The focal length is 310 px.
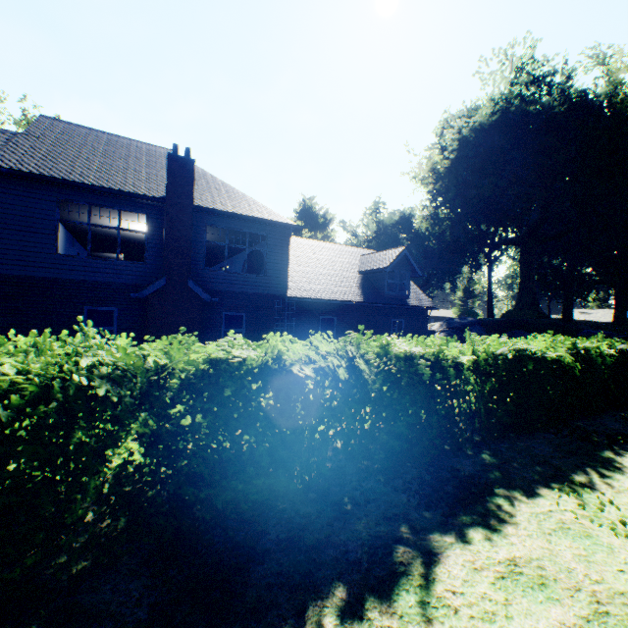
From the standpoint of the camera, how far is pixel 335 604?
322cm

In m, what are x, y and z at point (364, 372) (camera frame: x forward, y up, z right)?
(6.05, -1.13, 0.97)

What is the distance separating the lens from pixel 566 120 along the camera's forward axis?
101 feet

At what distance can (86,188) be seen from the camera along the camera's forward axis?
36.6 ft

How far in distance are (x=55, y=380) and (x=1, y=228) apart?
1085 cm

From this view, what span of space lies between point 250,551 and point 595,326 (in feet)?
106

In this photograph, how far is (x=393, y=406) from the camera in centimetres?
628

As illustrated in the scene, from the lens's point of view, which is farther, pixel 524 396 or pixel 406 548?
pixel 524 396

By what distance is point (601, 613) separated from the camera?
3.09 meters

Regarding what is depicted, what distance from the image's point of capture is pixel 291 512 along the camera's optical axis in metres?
4.40

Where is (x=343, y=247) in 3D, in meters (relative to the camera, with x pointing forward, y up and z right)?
(22.75, 4.80, 2.17)

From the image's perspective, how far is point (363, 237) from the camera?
6750 cm

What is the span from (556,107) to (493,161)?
301 inches

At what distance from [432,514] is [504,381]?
4.94 m

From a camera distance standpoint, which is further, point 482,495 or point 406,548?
point 482,495

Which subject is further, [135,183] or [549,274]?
[549,274]

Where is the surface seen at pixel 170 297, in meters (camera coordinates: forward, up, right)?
(12.34, 0.64, -5.65)

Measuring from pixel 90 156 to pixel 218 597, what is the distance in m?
16.0

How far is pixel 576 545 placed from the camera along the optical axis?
4008 mm

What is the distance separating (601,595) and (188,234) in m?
13.8

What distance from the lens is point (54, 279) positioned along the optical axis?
36.3 ft

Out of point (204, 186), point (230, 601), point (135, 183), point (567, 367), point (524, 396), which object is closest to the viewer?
point (230, 601)

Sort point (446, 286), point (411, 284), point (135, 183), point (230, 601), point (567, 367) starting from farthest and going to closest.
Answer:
1. point (446, 286)
2. point (411, 284)
3. point (135, 183)
4. point (567, 367)
5. point (230, 601)
